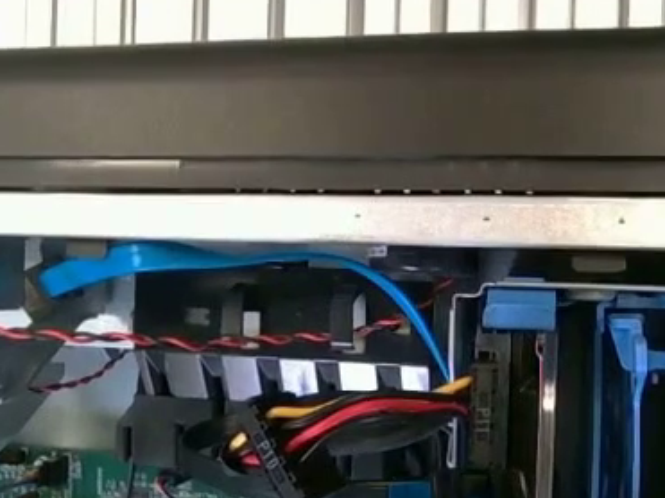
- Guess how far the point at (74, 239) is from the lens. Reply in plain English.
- That's 7.3 in.
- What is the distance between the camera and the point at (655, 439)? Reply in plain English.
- Somewhere near 7.5 in.
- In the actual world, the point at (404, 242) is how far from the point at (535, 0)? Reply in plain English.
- 8.5 in
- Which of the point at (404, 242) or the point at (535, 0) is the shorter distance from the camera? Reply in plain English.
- The point at (404, 242), by the look of it.
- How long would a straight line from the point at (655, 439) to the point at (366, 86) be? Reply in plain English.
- Best guess: 5.1 in.
